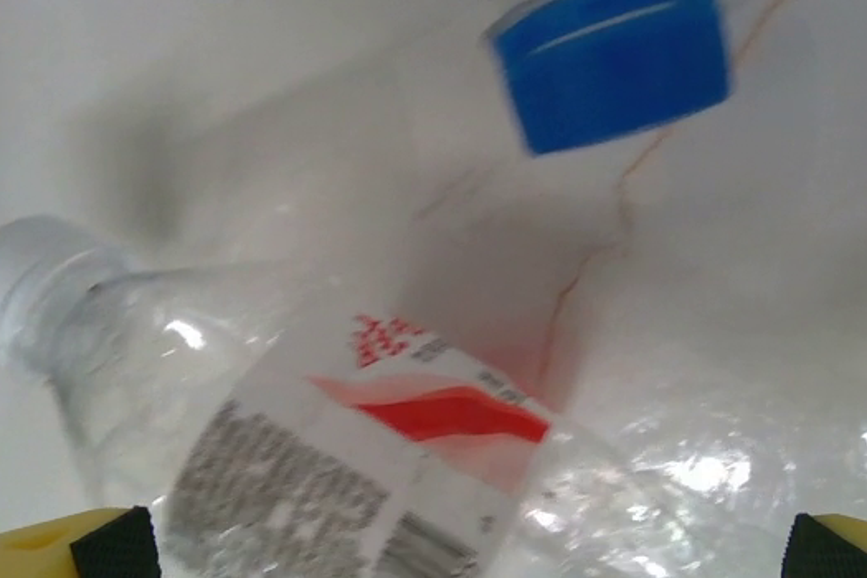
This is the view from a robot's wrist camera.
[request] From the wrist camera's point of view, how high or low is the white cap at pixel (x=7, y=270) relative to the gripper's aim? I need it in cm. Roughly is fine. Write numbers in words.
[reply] Two centimetres up.
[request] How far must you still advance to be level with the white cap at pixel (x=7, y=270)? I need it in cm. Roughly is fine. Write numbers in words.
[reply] Five centimetres.
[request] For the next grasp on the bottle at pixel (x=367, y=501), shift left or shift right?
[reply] Left.
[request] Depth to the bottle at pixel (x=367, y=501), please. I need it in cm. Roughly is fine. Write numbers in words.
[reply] Nine centimetres.
